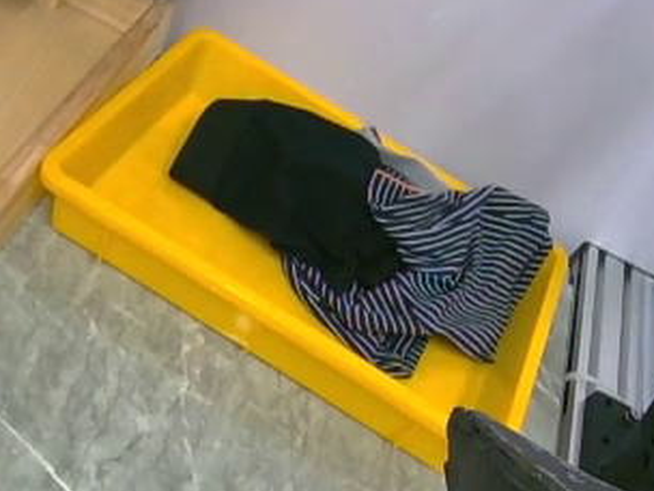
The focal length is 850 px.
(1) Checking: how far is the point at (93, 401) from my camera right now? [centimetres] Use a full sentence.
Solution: In this image, the depth of the point at (93, 401) is roughly 52.7 cm.
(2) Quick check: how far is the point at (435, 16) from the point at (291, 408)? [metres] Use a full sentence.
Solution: The point at (435, 16) and the point at (291, 408) are 0.375 m apart.
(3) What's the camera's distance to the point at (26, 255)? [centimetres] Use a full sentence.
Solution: From the viewpoint of this photo, the point at (26, 255) is 57.9 cm away.
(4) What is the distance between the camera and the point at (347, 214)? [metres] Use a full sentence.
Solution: From the lens, the point at (347, 214) is about 0.653 m away.
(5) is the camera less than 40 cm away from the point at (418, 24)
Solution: no
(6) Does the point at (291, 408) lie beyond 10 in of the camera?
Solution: yes
